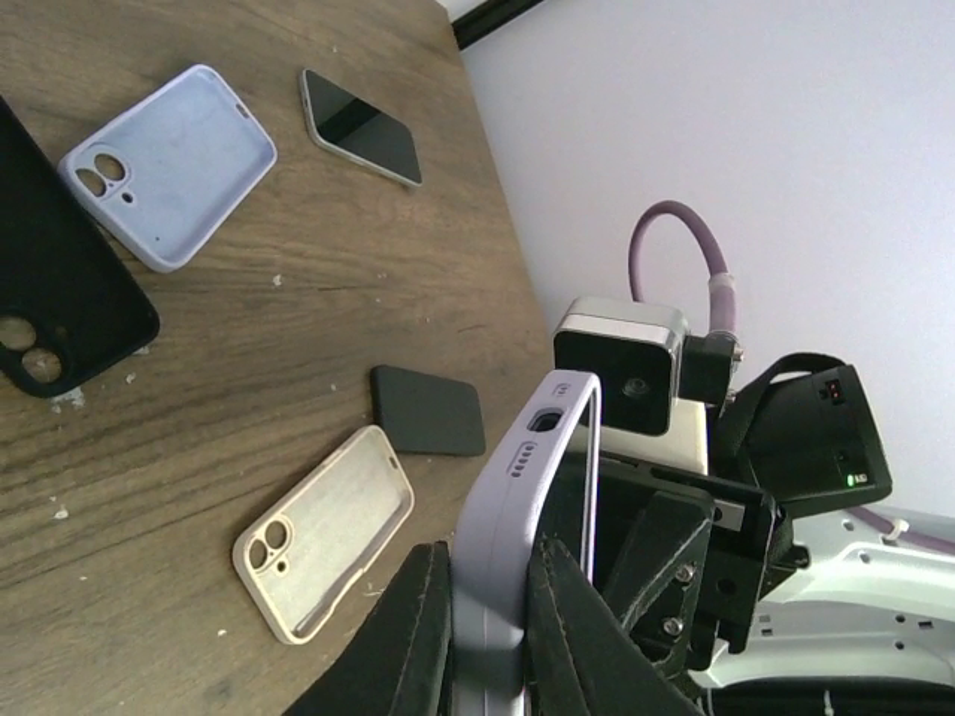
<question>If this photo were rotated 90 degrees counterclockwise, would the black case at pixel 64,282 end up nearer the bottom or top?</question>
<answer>bottom</answer>
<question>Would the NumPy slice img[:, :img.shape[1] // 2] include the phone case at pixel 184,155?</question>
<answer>yes</answer>
